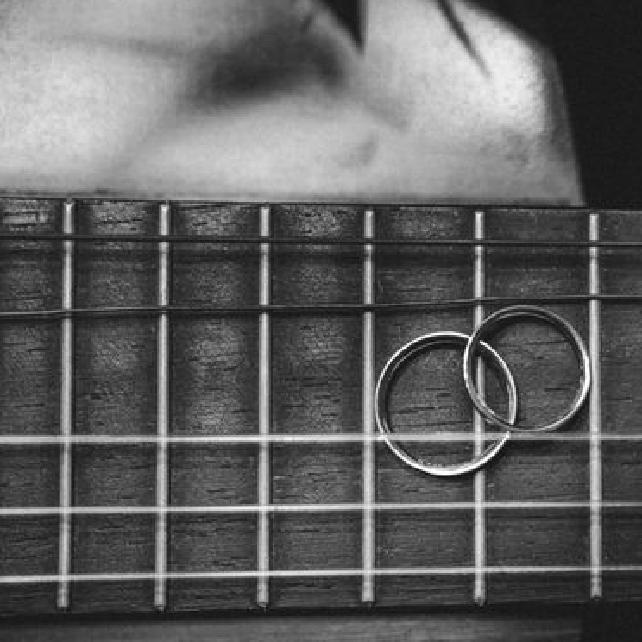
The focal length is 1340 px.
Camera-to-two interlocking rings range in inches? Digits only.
7.7
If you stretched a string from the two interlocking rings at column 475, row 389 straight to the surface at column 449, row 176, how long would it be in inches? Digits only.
1.3
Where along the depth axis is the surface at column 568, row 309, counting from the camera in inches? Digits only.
7.8
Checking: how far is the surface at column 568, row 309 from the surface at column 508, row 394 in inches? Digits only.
0.6
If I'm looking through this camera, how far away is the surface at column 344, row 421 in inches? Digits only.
7.7
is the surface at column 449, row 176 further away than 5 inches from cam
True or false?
True.
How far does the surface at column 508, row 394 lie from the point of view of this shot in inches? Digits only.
7.7
